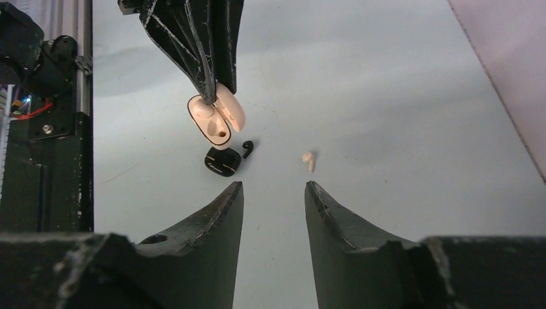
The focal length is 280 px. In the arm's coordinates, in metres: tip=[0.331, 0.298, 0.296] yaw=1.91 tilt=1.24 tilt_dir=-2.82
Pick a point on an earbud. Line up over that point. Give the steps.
Earbud: at (308, 157)
Spot straight below the gripper: (268, 233)
Error right in the picture ≈ 0.062 m
Error up in the picture ≈ 0.115 m
Picture right, in the arm's axes = (cos(yaw), sin(yaw)) = (cos(1.91), sin(1.91)) = (-0.333, 0.943)
Picture up, in the arm's axes = (-sin(yaw), cos(yaw)) = (-0.943, -0.333)
Move = error right · picture right + error up · picture up = 0.062 · (-0.333, 0.943) + 0.115 · (-0.943, -0.333) = (-0.129, 0.020) m
New position = tip + move = (0.331, 0.298) + (-0.129, 0.020) = (0.202, 0.318) m
Distance to move = √((-0.129)² + 0.020²) = 0.131 m
Lined up before moving (within 0.02 m)? 0.131 ≥ 0.02, so no
